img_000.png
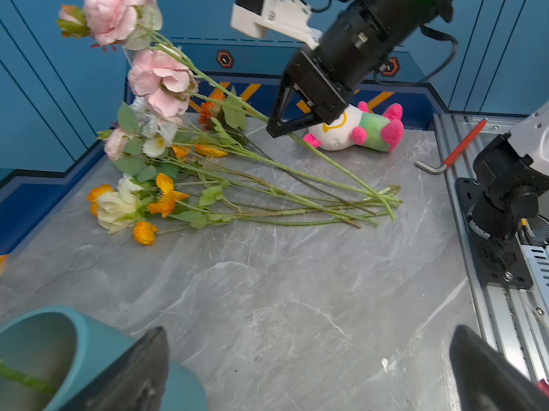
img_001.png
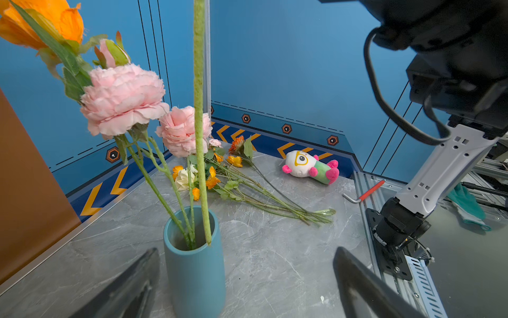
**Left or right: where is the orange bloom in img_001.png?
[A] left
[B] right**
A

